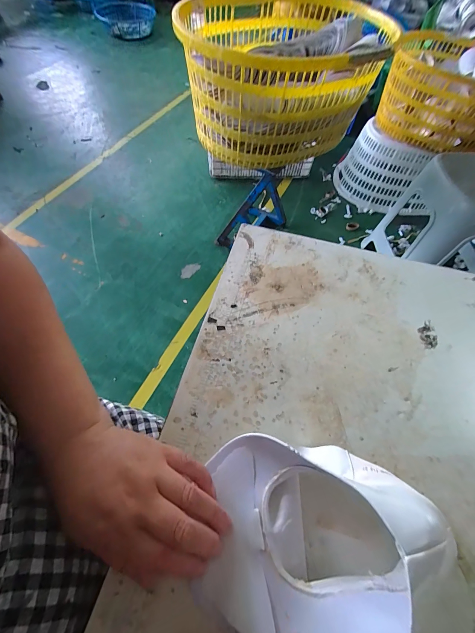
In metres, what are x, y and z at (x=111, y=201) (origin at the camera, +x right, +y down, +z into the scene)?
(-0.630, -0.578, 1.371)

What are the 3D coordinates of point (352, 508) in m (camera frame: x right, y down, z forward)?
(0.097, 0.161, 0.242)

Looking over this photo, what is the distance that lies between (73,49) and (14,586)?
2712 millimetres

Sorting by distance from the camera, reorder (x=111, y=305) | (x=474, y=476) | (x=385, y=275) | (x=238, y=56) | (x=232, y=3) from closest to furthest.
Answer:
1. (x=474, y=476)
2. (x=385, y=275)
3. (x=238, y=56)
4. (x=232, y=3)
5. (x=111, y=305)

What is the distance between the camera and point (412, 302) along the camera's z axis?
1.141 feet

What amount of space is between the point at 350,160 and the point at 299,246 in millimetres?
1383

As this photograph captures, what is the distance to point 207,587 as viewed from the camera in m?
0.216

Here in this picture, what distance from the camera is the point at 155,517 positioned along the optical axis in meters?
0.193

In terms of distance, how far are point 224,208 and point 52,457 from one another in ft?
4.654

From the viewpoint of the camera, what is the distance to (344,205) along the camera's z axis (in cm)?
143.2

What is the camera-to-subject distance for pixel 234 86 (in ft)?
2.086

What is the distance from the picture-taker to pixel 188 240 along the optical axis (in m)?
1.325

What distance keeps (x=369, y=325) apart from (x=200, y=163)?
156.0 centimetres

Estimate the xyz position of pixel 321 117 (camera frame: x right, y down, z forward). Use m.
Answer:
(0.222, -0.525, 0.725)

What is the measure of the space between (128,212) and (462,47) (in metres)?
1.583

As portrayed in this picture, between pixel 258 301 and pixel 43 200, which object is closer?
pixel 258 301

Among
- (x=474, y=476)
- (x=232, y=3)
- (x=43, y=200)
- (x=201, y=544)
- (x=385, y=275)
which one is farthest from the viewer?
(x=43, y=200)

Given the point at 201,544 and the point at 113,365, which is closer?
the point at 201,544

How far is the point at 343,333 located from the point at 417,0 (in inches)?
105.58

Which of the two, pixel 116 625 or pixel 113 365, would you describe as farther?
pixel 113 365

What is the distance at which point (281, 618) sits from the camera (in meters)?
0.198

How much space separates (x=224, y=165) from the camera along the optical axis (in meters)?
1.452

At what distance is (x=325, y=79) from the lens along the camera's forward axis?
2.077ft
